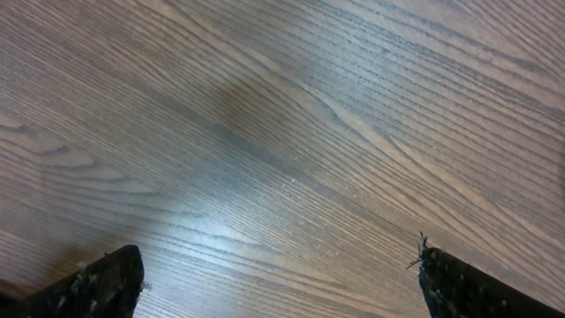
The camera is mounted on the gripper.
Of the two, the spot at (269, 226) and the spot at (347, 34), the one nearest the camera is the spot at (347, 34).
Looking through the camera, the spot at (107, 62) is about 0.25 m away.
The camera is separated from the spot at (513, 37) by 0.25 m.
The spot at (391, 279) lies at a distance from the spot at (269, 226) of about 0.15 m.
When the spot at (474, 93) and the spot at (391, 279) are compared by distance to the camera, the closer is the spot at (474, 93).
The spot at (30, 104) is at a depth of 0.26 m.
